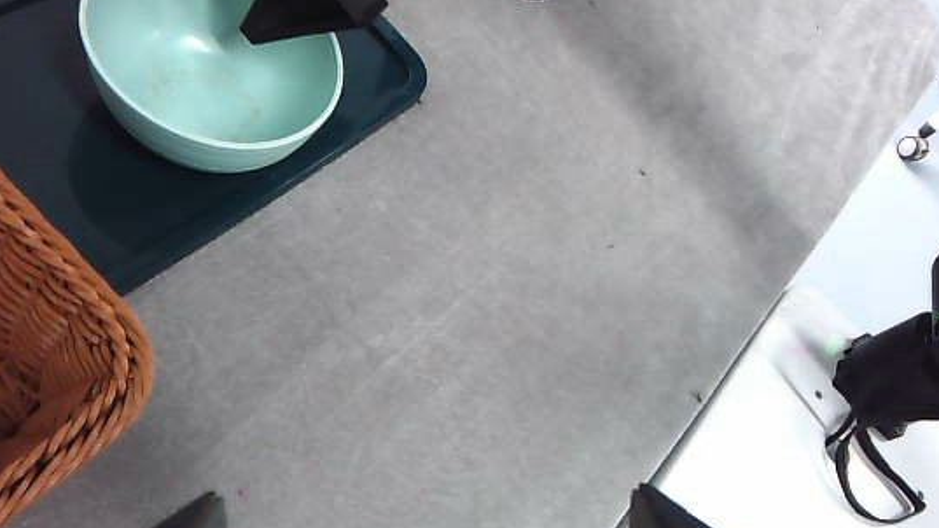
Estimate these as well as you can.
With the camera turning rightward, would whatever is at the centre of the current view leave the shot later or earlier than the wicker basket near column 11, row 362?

Later

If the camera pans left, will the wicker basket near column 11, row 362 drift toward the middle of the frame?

Yes

